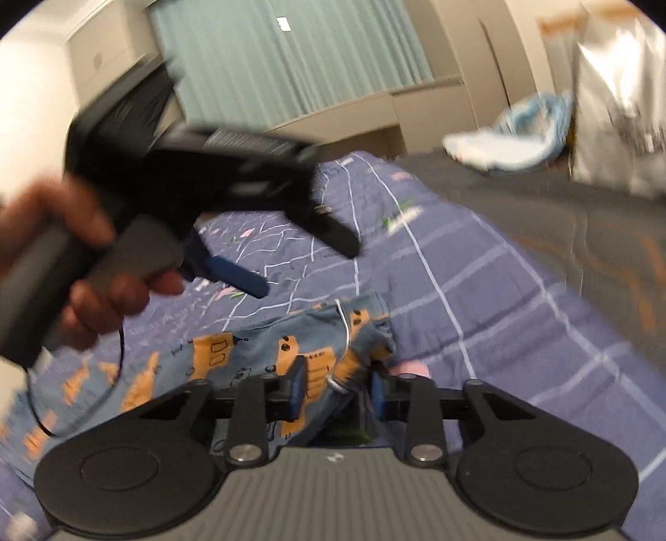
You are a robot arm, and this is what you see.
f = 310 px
What depth would a depth sensor at the camera report for the spot at (590, 399)?
10.1 centimetres.

The pants at (250, 358) and the spot at (587, 199): which of them is farther from the lens?
The spot at (587, 199).

does the camera sit more than 10 centimetres from the spot at (451, 220)
Yep.

What is the true 3D distance from the pants at (250, 358) to the spot at (451, 220)?
23.0 centimetres.

From the camera, how far is the spot at (370, 62)?
172.1 centimetres.

the spot at (340, 107) further than 90 centimetres from cam
Yep.

If I'm looking through this camera, how far away is the spot at (461, 105)?
147.5 centimetres.

How far off is the spot at (264, 28) from whoever took this picture?
157.4 centimetres.

